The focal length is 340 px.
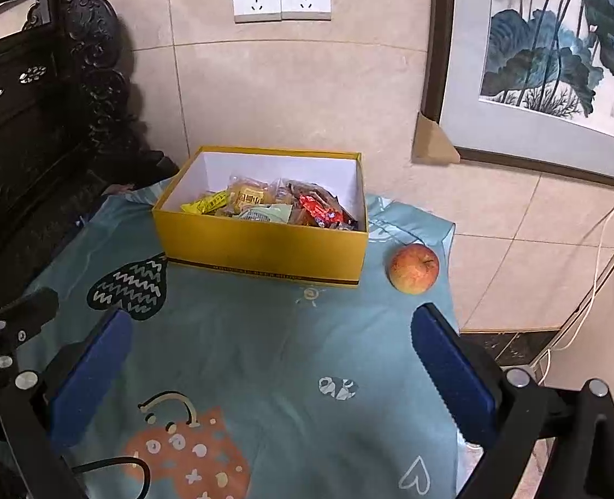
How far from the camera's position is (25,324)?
0.355ft

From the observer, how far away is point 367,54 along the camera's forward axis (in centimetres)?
50.2

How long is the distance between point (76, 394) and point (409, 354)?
43.8cm

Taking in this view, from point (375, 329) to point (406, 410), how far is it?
13.2cm

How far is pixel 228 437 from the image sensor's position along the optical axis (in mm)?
349

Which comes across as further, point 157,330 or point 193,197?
point 193,197

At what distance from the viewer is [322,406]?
1.269 feet

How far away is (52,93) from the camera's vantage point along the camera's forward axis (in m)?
0.444

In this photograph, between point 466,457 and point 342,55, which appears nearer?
point 466,457

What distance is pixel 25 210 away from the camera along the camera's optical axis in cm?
43.7

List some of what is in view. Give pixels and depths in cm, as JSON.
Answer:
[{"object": "red apple", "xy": [414, 269], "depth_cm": 47.9}, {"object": "yellow box", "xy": [264, 248], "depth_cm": 48.8}, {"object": "teal printed cloth", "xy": [256, 347], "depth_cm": 44.8}]

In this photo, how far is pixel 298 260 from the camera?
497 millimetres

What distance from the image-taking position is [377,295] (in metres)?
0.518

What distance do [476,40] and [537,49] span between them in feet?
0.429

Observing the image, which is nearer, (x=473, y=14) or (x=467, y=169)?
(x=473, y=14)

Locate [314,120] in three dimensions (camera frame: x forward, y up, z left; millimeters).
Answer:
(601, 241, -17)

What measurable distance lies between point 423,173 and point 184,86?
1.682 ft

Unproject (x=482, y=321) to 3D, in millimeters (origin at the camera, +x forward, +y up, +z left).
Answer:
(976, -244, -572)
